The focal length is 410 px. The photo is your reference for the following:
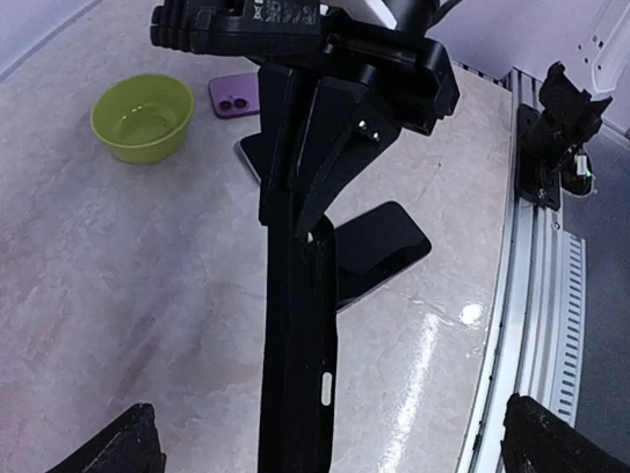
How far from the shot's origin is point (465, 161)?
0.493 m

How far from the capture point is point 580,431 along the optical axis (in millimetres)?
334

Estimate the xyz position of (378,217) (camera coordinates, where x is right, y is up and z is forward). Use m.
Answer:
(0.066, 0.020, 0.421)

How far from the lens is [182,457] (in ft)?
0.930

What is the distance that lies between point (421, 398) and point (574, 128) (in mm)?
357

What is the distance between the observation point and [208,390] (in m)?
0.315

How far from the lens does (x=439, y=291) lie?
0.394 m

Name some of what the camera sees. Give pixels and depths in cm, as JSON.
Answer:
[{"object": "phone case", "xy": [298, 376], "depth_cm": 17.8}, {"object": "lime bowl", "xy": [143, 117], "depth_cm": 42.7}]

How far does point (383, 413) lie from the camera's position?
12.90 inches

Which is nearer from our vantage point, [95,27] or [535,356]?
[535,356]

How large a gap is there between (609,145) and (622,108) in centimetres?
9.1

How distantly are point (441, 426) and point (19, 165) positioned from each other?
0.521 meters

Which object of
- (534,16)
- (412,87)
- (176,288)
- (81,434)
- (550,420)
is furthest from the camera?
(534,16)

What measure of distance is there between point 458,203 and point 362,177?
0.117 m

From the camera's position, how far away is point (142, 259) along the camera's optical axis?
361mm

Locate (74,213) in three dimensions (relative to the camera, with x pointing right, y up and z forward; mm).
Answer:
(-245, 22, 369)

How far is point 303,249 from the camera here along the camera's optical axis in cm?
19.6

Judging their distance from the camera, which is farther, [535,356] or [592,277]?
[592,277]
